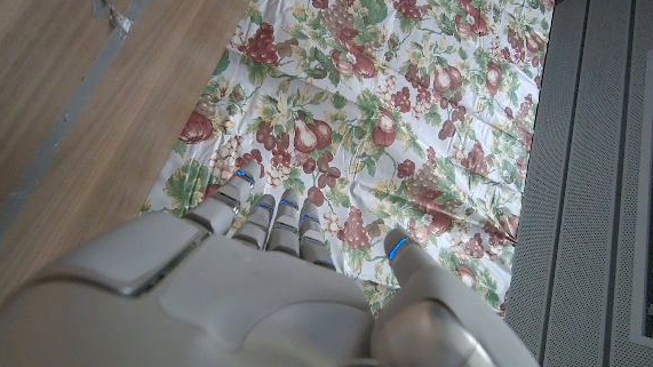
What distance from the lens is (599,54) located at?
46.81 inches

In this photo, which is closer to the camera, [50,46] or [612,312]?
[50,46]

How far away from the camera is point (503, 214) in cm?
69.4

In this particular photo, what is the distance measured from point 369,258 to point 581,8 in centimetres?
169.6

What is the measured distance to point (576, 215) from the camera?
1053 millimetres

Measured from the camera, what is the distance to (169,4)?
27.5 centimetres

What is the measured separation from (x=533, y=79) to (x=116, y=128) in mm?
1036

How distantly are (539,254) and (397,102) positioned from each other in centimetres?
98.2

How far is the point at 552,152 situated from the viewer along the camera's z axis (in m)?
1.20

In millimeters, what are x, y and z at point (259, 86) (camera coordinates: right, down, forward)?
(-143, -189, 536)

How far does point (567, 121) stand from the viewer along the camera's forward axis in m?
1.19

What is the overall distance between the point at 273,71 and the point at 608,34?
1.59 m

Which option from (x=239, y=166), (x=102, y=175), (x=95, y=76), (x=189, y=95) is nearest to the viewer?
(x=95, y=76)

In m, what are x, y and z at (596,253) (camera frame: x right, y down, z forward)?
(1.021, 0.245, 0.974)

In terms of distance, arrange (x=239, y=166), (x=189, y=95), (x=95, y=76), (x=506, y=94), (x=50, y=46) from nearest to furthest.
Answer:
(x=50, y=46) < (x=95, y=76) < (x=189, y=95) < (x=239, y=166) < (x=506, y=94)

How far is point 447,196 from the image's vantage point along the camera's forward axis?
2.103 ft

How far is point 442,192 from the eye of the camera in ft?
2.09

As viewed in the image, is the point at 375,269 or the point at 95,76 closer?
the point at 95,76

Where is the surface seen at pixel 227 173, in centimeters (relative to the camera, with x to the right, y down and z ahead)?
(-19.1, -1.8, 48.2)

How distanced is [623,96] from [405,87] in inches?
43.98

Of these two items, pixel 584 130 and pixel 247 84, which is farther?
pixel 584 130

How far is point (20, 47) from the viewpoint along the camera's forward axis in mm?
150

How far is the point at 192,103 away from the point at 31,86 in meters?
0.30
